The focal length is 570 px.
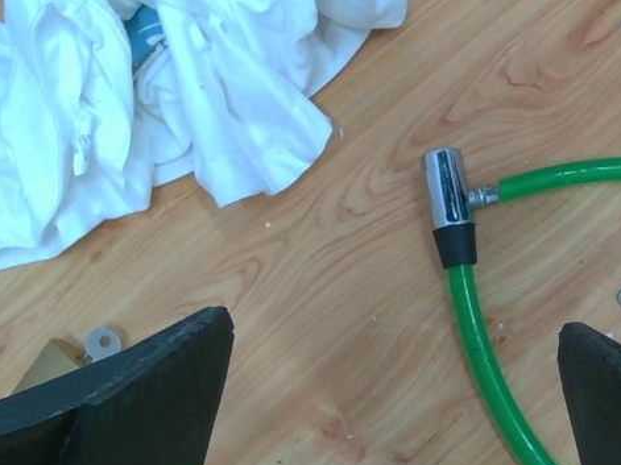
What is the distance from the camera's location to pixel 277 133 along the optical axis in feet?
0.948

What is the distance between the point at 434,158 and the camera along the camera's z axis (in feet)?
0.907

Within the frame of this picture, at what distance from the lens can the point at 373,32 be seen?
1.073 feet

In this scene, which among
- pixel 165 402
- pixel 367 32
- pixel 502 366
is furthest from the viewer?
pixel 367 32

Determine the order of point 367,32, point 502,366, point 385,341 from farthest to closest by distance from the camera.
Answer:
point 367,32
point 385,341
point 502,366

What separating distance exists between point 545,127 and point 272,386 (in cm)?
19.5

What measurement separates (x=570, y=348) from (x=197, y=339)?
8.8cm

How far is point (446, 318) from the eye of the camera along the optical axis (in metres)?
0.276

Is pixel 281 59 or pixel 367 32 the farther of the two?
pixel 367 32

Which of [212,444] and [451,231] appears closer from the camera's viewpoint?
[451,231]

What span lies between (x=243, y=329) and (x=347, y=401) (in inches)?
2.64

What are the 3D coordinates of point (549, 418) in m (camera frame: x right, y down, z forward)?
(0.111, 0.087, 0.250)

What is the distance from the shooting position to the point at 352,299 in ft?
0.960

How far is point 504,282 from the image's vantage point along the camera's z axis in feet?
0.891

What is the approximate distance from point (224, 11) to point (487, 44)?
0.139 m

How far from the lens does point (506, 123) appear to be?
0.956 feet

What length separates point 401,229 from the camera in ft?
0.965

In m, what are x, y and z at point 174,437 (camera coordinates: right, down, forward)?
(-0.027, 0.042, 0.118)

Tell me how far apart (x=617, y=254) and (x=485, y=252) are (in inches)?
2.52

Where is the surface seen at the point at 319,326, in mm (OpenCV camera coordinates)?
(5, 48, 294)

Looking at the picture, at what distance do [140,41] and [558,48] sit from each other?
0.730 ft

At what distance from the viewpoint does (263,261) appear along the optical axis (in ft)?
1.025

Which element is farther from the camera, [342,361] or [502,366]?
[342,361]
